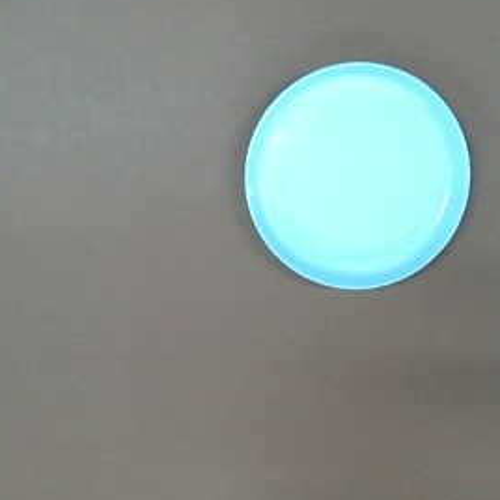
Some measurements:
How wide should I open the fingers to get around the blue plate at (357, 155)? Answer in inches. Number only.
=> 7.3
